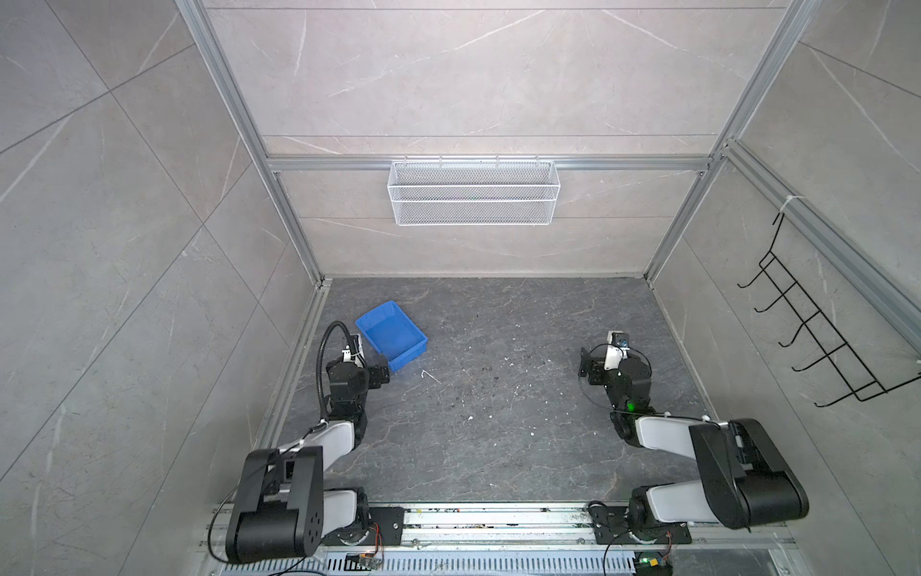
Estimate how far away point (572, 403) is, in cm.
93.4
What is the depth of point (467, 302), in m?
1.17
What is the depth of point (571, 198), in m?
1.04
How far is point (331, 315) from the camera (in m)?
1.13
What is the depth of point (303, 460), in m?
0.45
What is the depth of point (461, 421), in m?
0.90
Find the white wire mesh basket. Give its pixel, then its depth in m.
(535, 199), 0.901 m
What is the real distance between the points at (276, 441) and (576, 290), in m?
0.99
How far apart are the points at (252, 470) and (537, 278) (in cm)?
99.1
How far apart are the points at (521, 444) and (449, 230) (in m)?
0.67
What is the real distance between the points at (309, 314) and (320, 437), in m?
0.73
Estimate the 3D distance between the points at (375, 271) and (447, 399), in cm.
56.8
